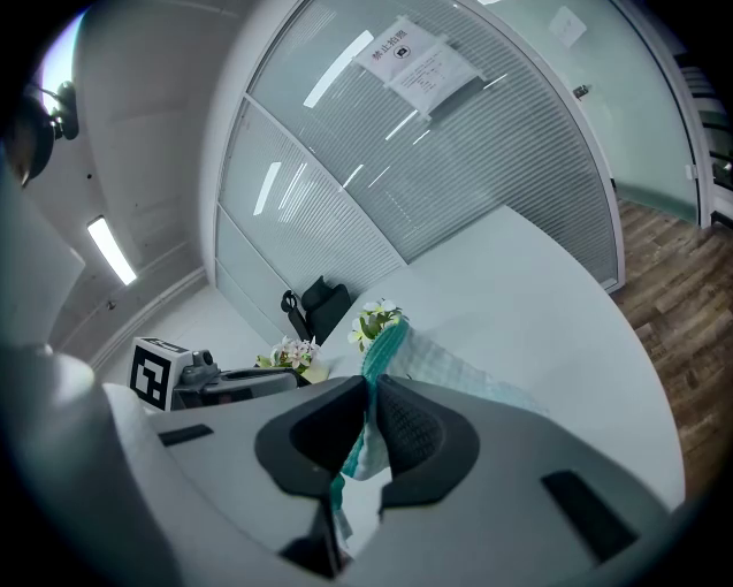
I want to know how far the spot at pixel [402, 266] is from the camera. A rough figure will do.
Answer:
98 cm
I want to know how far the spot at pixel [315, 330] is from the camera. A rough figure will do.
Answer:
137 cm
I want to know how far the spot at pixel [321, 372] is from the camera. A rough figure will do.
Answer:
55 cm
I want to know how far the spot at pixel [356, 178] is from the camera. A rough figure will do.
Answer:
81 cm
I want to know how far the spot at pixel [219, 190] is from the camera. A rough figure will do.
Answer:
127 cm
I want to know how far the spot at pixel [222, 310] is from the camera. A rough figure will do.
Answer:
284 cm
